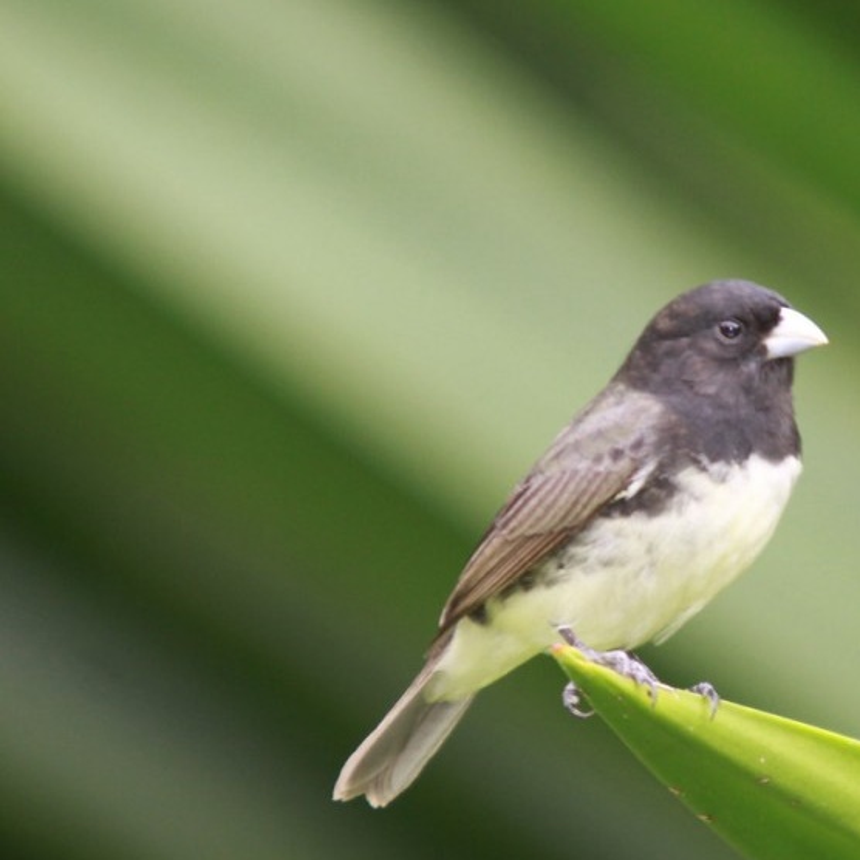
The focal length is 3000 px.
Query: Quick one: depth of the small bird at (617, 517)? [millimetres] Roughly is fine.
Result: 454 mm.
Query: How long is the small bird at (617, 517) at its longest point? [millimetres] Roughly is fine.
Result: 100 mm.
Query: Width of the small bird at (617, 517) please. [millimetres] Roughly is fine.
Result: 33 mm.
